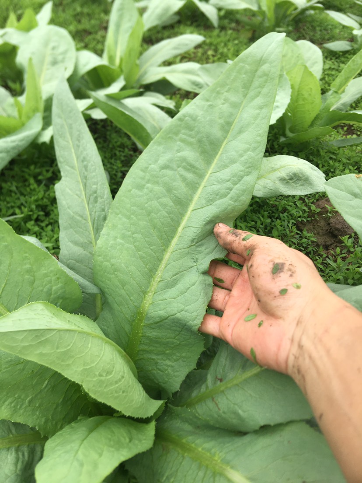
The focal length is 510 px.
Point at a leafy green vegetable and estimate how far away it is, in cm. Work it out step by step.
Location: (181, 217)
Opposite edges: (140, 379), (273, 33)
Apparent size = sqrt((273 - 140)^2 + (379 - 33)^2) = 371 px
True size: about 27.0 cm
Distance = focal length * true size / apparent size = 510 * 27.0 / 371 = 37.1 cm
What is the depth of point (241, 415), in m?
0.347
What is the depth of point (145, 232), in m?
0.379
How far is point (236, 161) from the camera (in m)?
0.367
